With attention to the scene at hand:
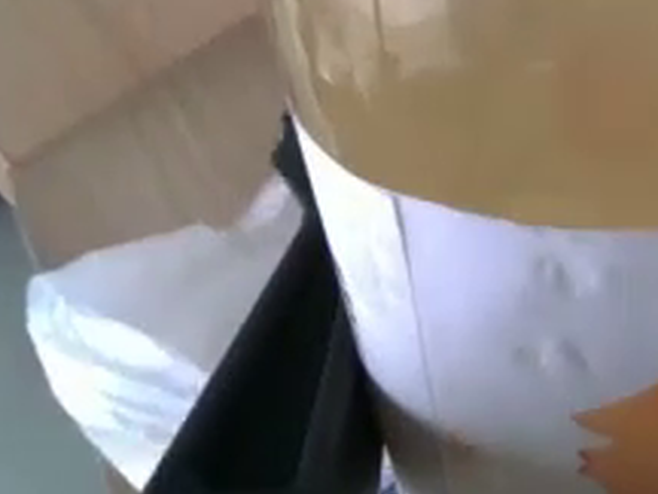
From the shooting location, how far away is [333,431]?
8.8 cm

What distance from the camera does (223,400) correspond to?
0.303 feet

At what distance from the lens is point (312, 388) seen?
0.303 feet

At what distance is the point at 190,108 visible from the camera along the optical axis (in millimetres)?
815

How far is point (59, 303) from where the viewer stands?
48.6 cm

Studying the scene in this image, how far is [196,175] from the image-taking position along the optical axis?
73.9 cm

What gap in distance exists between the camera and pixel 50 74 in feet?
2.55

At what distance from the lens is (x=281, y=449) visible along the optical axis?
0.09 meters

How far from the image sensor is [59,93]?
787 mm
